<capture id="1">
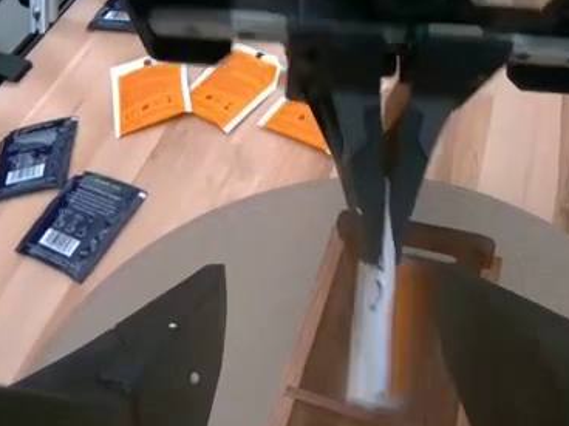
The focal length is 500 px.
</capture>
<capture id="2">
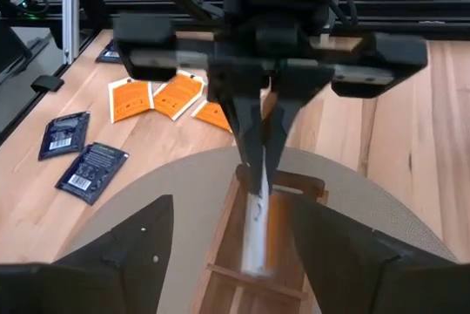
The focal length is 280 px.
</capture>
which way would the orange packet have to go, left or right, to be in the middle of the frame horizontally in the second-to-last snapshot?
right
